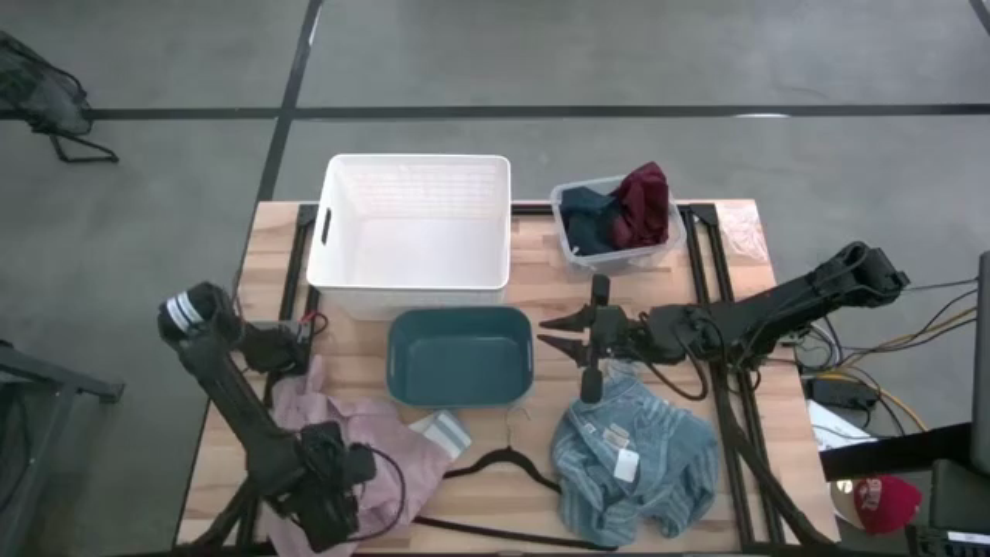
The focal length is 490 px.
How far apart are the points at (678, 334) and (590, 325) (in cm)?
15.2
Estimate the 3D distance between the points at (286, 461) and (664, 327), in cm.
52.0
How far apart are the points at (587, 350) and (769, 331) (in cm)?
36.6
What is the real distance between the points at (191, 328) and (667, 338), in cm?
63.8
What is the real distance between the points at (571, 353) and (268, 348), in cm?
54.2
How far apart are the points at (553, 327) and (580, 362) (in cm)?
7.0
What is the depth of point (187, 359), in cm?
61.7
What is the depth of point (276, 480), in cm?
63.4
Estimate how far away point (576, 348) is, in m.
0.72
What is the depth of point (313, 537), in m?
0.65
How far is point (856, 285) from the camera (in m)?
0.66
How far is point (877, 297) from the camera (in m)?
0.68
